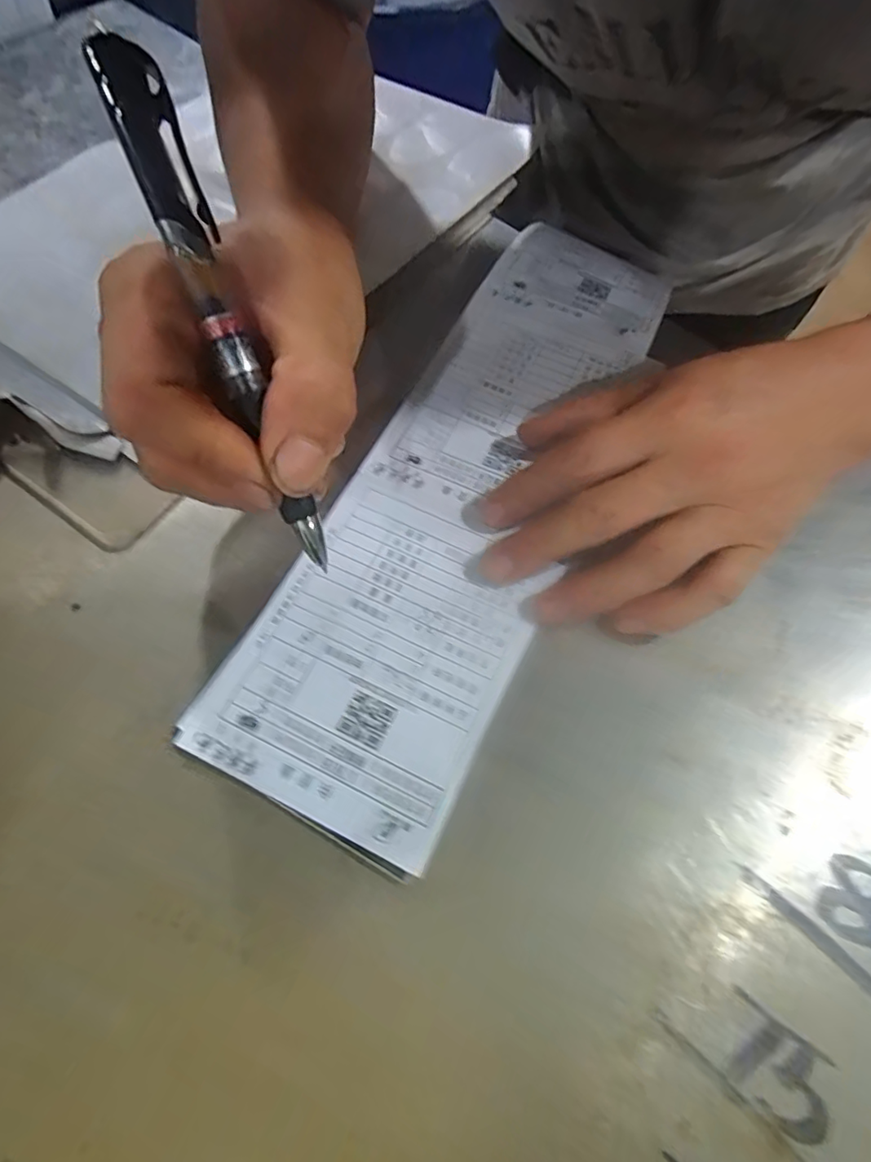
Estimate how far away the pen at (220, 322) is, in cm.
15.1
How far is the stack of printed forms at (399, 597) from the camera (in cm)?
24.3
